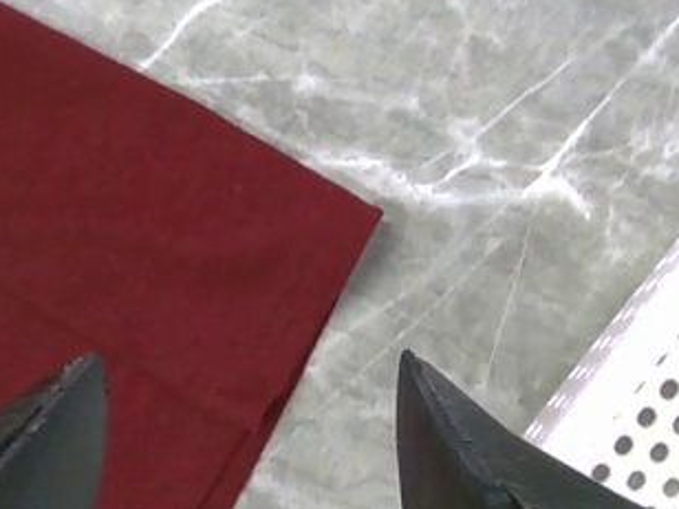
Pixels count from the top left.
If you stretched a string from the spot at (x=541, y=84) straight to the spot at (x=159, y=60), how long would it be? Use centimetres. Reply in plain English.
~12.7 cm

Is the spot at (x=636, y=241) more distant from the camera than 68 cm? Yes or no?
No.

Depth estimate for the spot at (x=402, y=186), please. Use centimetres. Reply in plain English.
Estimated at 28.9 cm.

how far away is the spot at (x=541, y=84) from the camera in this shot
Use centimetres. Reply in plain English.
The depth is 29.7 cm.

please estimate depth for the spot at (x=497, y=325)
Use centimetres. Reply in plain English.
I'd estimate 29.0 cm.

